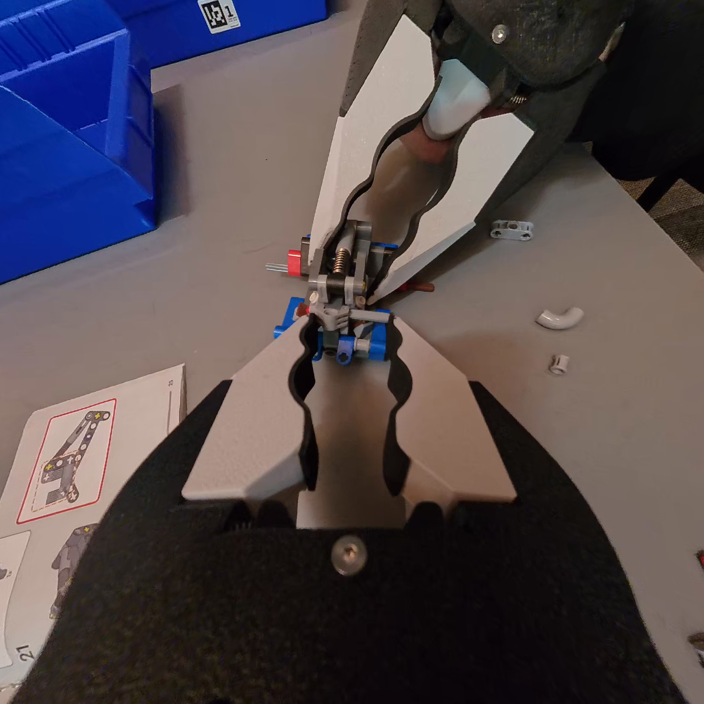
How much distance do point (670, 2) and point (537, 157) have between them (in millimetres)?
112

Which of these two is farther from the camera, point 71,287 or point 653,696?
point 71,287

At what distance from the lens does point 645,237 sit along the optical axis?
0.168 metres

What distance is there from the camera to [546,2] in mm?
109

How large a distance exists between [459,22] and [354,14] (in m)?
0.407

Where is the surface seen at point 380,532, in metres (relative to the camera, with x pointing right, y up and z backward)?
(0.005, -0.033, -0.053)

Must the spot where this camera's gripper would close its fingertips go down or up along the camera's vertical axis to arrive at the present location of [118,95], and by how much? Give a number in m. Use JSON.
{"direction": "up", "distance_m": 0.180}

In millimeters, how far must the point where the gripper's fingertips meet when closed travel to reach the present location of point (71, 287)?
231

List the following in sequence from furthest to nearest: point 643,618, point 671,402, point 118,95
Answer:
point 118,95, point 671,402, point 643,618

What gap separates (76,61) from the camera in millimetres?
269

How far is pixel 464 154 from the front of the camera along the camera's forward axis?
0.425 ft

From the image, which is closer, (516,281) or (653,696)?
(653,696)

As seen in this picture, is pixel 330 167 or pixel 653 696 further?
pixel 330 167

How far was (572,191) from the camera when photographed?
7.42 inches

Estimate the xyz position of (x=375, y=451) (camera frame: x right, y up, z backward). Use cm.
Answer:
(1.2, -5.0, -14.8)

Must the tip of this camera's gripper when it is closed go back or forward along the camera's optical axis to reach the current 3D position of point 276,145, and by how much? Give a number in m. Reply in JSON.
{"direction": "forward", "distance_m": 0.102}

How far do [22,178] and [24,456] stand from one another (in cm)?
16.5

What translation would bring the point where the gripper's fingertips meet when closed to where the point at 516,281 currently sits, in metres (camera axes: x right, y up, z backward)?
(0.095, 0.027, -0.018)

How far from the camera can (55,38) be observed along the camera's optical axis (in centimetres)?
25.8

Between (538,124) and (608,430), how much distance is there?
13.8 centimetres

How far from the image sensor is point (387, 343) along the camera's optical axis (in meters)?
0.135

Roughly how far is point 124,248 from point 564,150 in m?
0.334

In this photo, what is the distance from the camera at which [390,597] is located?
0.148 feet

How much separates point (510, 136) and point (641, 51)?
0.110 metres

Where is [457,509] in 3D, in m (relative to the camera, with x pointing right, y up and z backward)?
(0.022, -0.033, -0.062)

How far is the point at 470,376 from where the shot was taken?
0.508 feet

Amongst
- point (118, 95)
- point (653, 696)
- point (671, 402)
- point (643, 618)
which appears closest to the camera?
point (653, 696)
